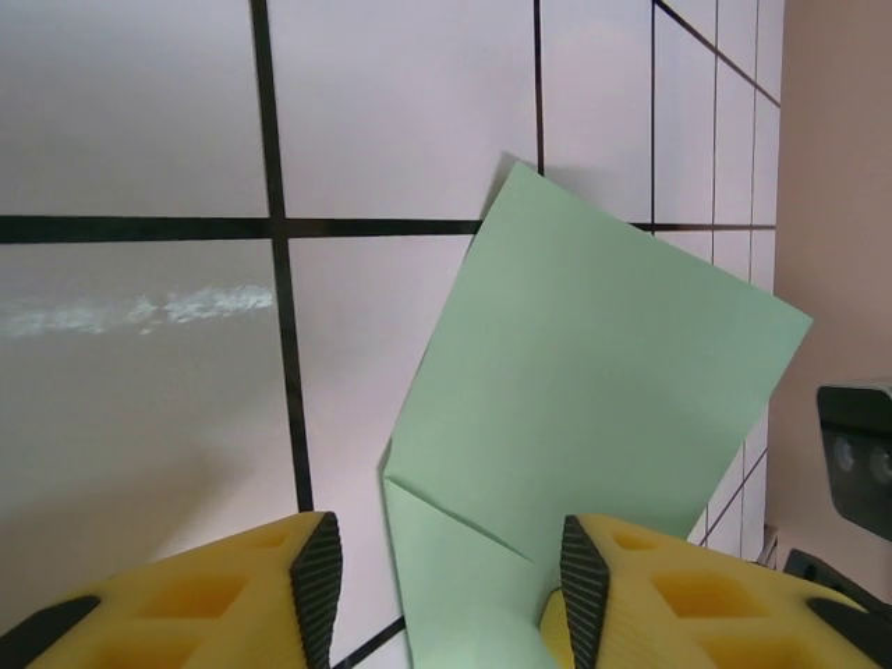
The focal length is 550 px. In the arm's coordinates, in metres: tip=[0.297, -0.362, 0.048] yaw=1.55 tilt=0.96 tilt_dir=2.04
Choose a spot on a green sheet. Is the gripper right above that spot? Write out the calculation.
Green sheet: pixel (600, 372)
Going straight down, the gripper lands at: (311, 490)
Error right in the image ≈ 0.080 m
Error up in the image ≈ 0.020 m
Image right, in the arm's axes = (cos(yaw), sin(yaw)) = (cos(1.55), sin(1.55)) = (0.021, 1.000)
Image up, in the arm's axes = (-sin(yaw), cos(yaw)) = (-1.000, 0.021)
Move = error right * image right + error up * image up = 0.080 * (0.021, 1.000) + 0.020 * (-1.000, 0.021) = (-0.018, 0.080) m
New position = tip + move = (0.297, -0.362) + (-0.018, 0.080) = (0.279, -0.282) m
Distance to move = sqrt((-0.018)^2 + 0.080^2) = 0.082 m
Lined up (within 0.02 m)? 0.082 >= 0.02, so no
